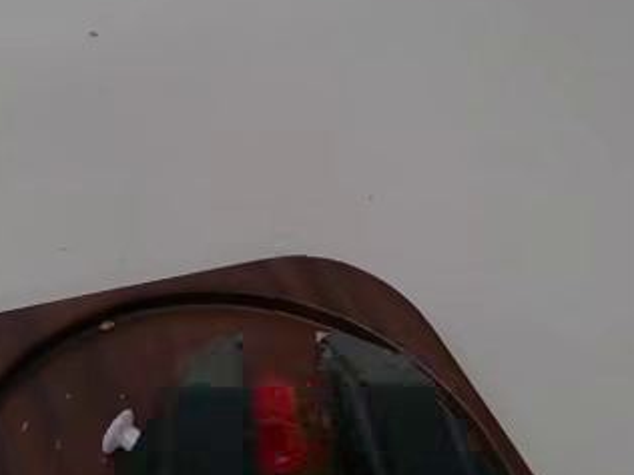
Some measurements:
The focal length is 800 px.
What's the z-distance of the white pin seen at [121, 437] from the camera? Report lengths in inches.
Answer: 4.5 inches
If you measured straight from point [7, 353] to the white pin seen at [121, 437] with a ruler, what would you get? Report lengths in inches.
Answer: 0.9 inches
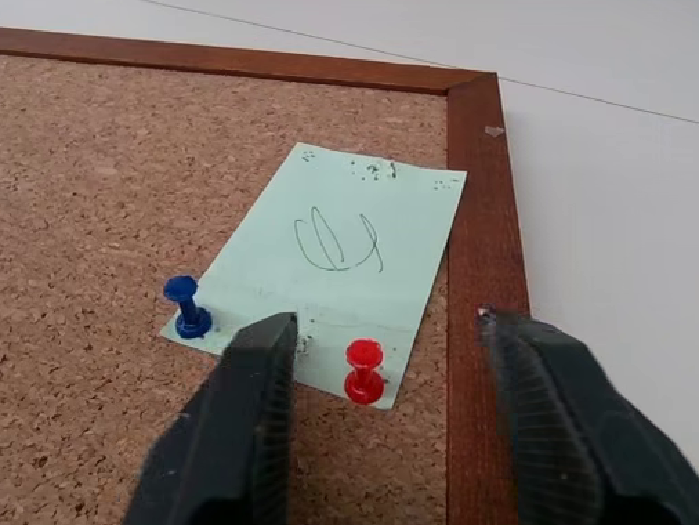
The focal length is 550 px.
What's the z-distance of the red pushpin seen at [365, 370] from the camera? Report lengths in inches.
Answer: 4.0 inches
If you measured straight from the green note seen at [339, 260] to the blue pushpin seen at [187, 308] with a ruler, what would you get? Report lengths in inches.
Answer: 1.5 inches
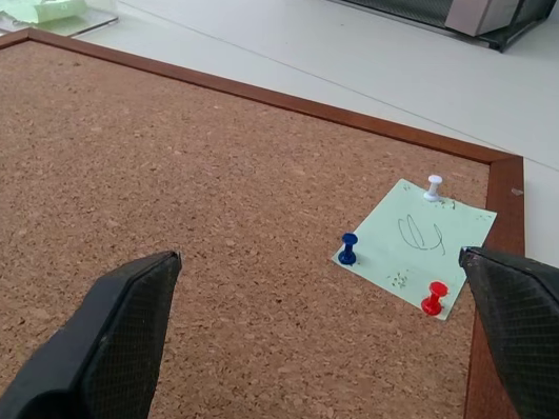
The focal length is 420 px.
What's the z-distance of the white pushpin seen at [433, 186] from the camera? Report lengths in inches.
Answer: 8.2 inches
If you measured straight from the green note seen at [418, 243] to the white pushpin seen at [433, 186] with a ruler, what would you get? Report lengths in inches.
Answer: 1.5 inches
